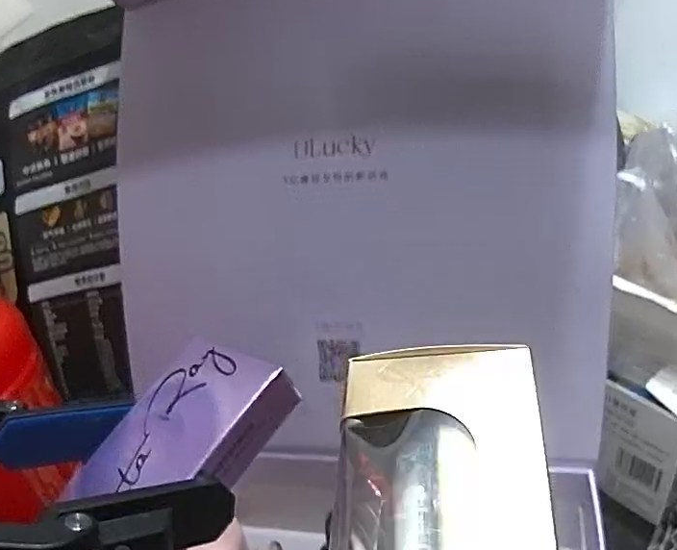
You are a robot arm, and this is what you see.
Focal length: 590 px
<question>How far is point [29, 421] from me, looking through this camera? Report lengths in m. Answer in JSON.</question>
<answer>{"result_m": 0.167}</answer>
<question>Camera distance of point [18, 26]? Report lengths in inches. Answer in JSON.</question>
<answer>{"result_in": 14.6}</answer>
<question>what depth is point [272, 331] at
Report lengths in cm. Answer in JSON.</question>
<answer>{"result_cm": 25.6}</answer>
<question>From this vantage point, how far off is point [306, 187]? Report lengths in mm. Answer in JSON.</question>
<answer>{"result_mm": 246}</answer>
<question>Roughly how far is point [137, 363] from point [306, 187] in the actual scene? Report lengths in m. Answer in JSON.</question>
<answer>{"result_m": 0.121}</answer>
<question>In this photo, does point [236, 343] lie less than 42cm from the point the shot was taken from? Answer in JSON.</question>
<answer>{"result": true}</answer>
